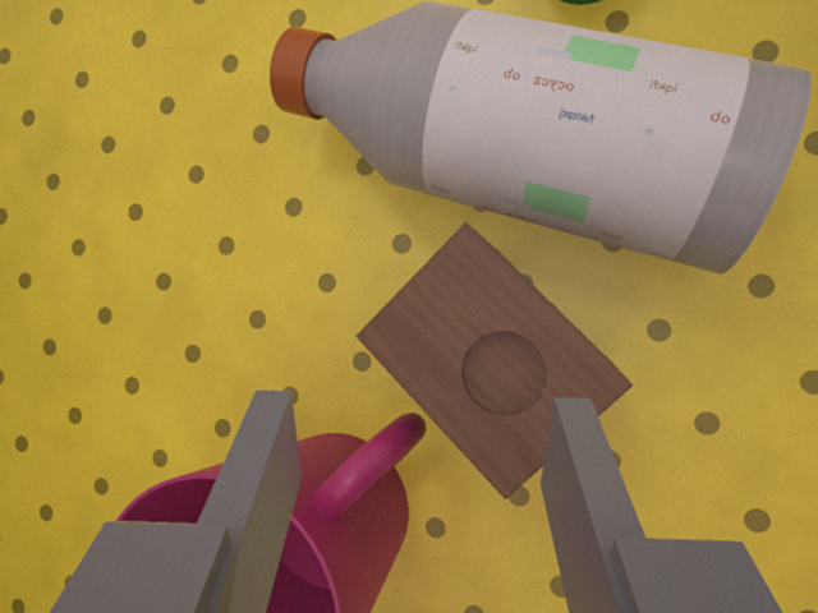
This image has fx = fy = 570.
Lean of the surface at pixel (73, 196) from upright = 90°
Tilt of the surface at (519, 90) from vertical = 89°
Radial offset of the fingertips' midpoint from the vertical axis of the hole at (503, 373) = 1.5 cm
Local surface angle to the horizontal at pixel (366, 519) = 85°
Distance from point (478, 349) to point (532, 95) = 7.2 cm
